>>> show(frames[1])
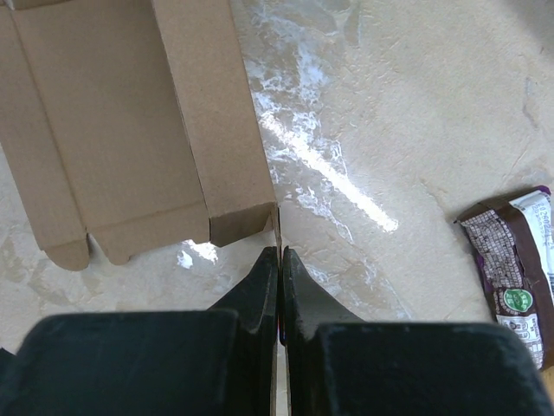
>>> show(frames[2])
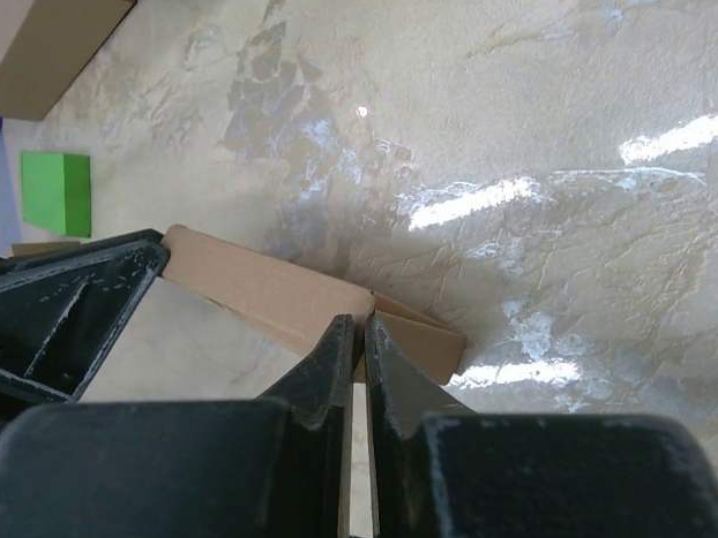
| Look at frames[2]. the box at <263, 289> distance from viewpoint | 174 millimeters |
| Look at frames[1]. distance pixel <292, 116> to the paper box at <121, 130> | 96 millimeters |
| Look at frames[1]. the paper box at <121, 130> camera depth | 188 millimeters |
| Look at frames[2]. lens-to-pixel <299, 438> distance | 41 millimeters |
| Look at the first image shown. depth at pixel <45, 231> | 188 millimeters |
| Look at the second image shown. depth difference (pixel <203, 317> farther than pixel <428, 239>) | 131 millimeters |
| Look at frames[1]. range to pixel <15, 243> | 192 millimeters |
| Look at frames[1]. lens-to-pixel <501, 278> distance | 208 millimeters |
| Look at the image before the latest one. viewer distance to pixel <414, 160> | 210 millimeters |
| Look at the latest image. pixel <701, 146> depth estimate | 152 millimeters |
